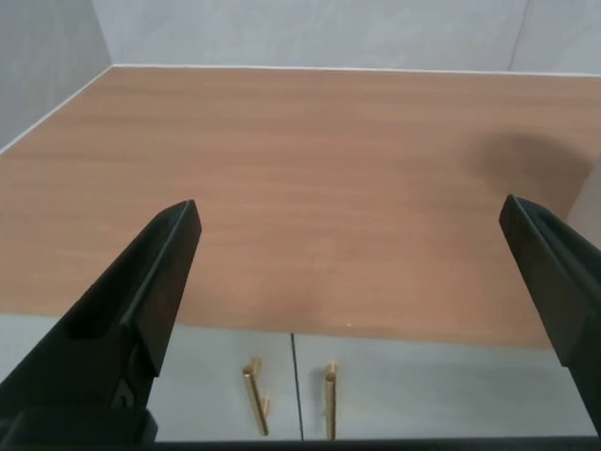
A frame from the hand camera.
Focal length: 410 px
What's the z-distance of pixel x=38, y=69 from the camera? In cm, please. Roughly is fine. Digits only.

67

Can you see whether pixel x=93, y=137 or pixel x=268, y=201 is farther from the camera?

pixel x=93, y=137

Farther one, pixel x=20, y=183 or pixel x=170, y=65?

pixel x=170, y=65

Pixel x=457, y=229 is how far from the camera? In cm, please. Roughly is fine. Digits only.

44

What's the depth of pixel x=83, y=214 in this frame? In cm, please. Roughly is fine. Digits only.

47

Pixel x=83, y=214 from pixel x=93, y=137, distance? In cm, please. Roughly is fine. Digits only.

20

